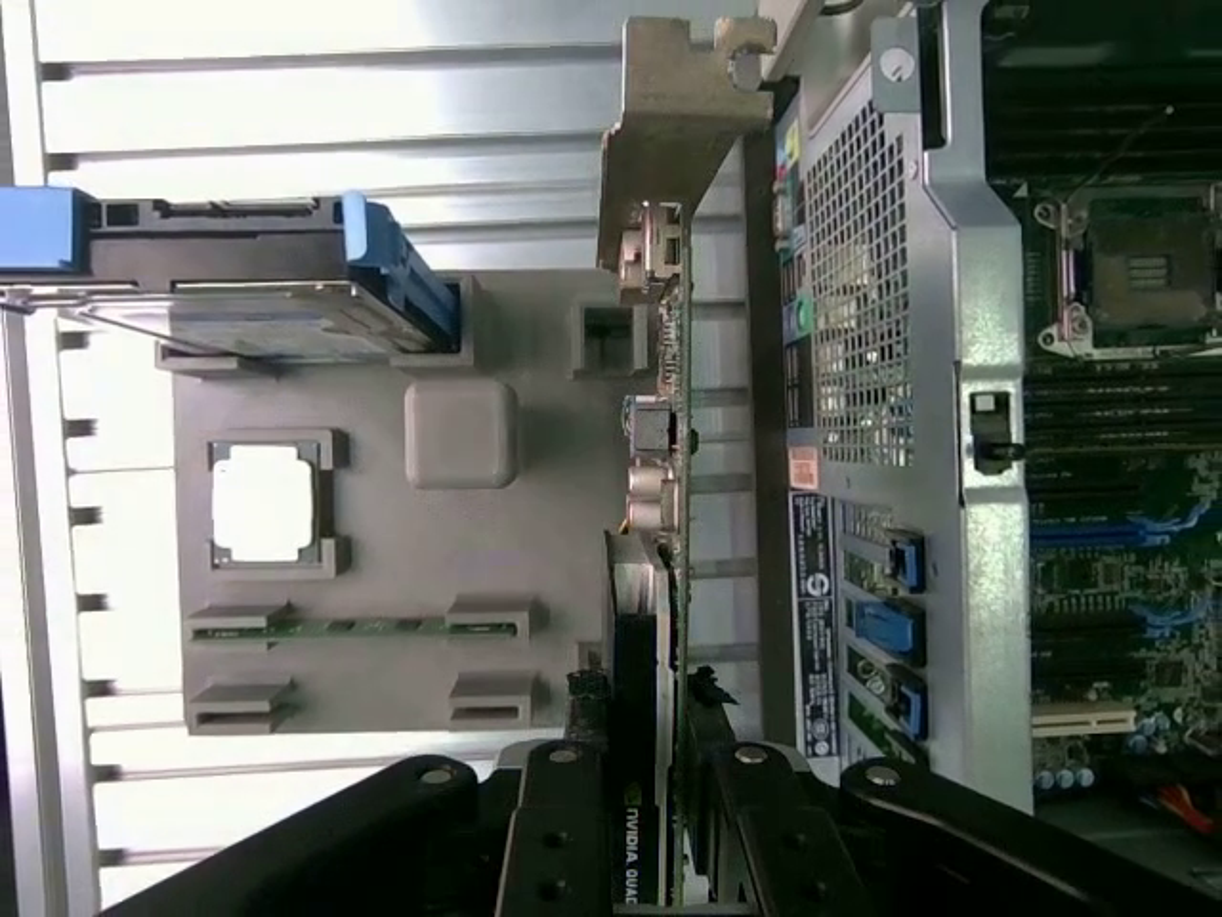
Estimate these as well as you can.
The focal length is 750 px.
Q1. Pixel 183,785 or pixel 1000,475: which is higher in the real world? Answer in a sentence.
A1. It's pixel 1000,475.

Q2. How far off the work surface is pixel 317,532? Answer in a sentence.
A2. It's 0.6 in up.

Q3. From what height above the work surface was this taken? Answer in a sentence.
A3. It's 13.3 in up.

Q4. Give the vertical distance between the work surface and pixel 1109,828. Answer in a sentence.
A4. Its height is 0.9 in.

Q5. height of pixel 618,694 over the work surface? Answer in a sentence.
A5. Its height is 8.0 in.

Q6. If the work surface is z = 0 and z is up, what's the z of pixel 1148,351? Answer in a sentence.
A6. Its height is 0.0 in.

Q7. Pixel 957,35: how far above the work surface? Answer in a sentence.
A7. Its height is 5.6 in.

